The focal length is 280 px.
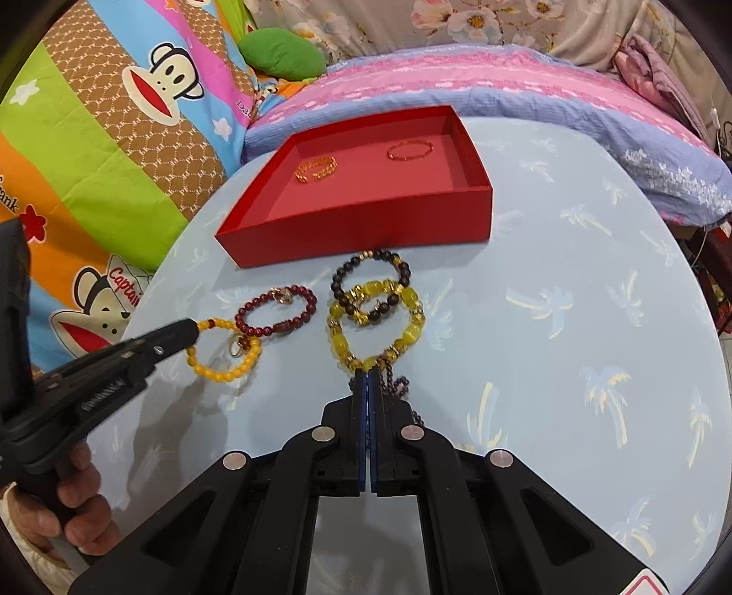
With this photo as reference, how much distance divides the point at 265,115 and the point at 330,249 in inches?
24.72

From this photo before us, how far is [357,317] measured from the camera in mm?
195

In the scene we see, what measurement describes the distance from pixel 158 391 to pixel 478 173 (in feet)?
1.158

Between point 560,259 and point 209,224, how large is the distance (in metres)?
0.441

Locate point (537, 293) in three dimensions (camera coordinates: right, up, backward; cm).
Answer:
(11.9, 1.0, -17.3)

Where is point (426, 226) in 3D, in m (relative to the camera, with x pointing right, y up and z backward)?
(0.044, 0.062, -0.204)

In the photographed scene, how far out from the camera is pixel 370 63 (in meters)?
0.767

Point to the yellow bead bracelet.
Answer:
(224, 348)

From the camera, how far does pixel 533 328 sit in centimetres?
16.2

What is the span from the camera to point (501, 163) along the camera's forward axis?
270mm

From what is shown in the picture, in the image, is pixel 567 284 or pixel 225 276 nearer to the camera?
pixel 567 284

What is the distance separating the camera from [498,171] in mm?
262

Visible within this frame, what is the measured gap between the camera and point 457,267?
8.04 inches

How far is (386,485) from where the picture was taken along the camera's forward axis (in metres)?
0.066

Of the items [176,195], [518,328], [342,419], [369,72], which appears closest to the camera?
[342,419]

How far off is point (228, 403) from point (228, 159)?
0.507 meters

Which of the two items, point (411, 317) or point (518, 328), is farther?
point (411, 317)

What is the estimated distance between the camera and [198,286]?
28.2cm
